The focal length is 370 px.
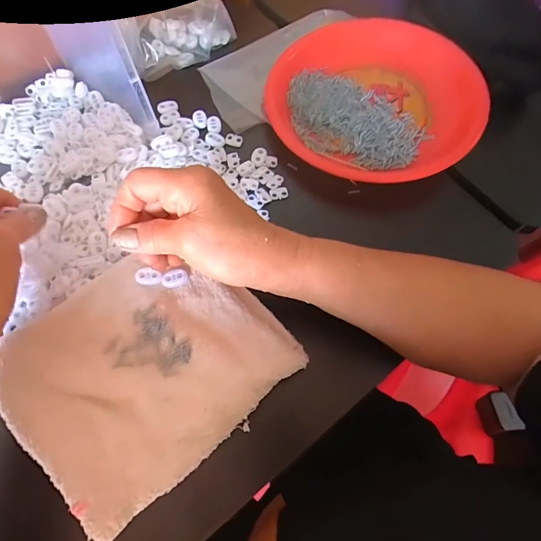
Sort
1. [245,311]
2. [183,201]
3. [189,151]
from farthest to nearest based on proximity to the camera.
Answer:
[189,151]
[245,311]
[183,201]

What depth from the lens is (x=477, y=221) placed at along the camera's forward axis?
0.395m

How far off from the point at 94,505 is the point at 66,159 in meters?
0.299

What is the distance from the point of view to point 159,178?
237mm

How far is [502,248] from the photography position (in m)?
0.388

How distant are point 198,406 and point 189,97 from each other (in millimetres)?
336

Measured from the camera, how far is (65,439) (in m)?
0.261

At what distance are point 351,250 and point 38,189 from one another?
296 mm

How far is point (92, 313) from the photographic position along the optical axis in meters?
0.303

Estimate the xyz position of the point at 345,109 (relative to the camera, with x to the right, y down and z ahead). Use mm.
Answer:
(82, -176, 405)

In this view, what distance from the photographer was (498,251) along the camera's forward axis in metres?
0.393

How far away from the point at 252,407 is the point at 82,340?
144mm

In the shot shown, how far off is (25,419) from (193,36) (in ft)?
1.448

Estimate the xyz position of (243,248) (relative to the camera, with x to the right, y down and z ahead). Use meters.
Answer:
(-0.017, -0.014, 0.235)

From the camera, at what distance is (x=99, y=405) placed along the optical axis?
270 millimetres

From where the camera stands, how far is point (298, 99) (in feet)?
1.353

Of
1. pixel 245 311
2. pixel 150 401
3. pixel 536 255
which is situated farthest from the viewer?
pixel 536 255

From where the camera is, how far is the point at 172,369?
28.4 cm

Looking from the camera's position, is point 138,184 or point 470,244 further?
point 470,244

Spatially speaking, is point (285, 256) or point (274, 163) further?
point (274, 163)

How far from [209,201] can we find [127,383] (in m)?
0.153

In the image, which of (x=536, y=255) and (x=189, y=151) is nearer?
(x=189, y=151)

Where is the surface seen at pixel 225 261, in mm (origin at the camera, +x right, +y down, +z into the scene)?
(-28, -6, 237)
